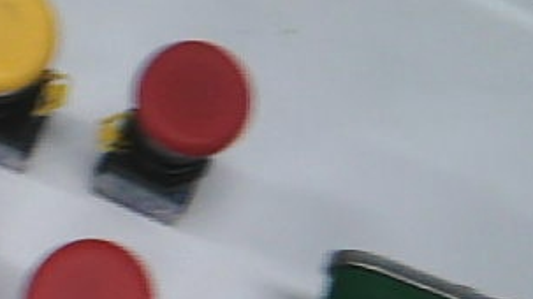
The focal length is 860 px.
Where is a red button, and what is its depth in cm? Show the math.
Pixel: (192, 90)
Edges: (193, 41), (193, 157)
Size in pixels = 157 − 41 = 116 px
Real size ≈ 3.8 cm
Depth = focal length × real size ÷ size in pixels = 860 × 3.8 ÷ 116 = 28.2 cm
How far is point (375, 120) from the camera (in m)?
0.367
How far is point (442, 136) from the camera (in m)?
0.371
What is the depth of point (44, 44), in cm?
26.3
